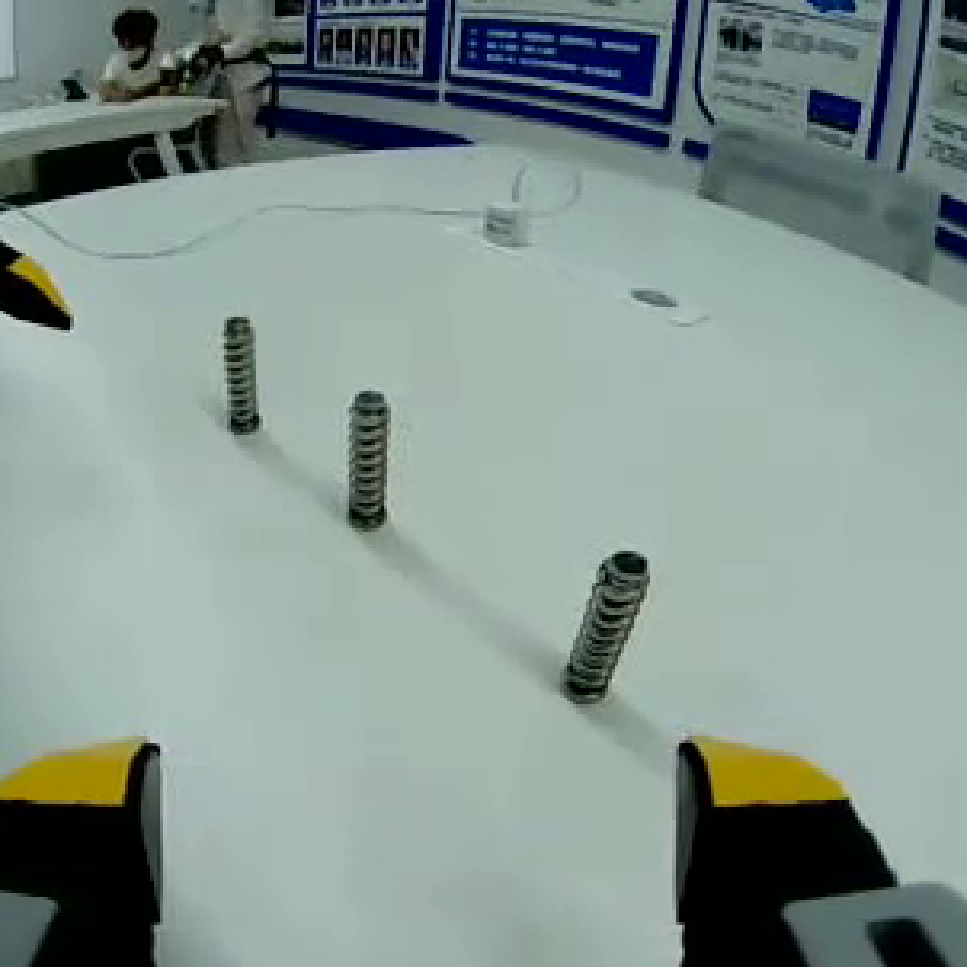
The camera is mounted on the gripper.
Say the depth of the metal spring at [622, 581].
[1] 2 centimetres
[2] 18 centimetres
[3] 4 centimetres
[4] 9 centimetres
[2] 18 centimetres
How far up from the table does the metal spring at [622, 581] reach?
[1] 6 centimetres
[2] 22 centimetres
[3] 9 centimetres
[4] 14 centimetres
[1] 6 centimetres
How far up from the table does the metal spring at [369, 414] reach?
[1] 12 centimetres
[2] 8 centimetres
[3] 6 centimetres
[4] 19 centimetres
[3] 6 centimetres
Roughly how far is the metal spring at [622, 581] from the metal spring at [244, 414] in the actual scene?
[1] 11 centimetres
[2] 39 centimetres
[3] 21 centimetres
[3] 21 centimetres
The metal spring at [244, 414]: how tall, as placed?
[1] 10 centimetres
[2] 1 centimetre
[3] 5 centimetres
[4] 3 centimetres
[3] 5 centimetres
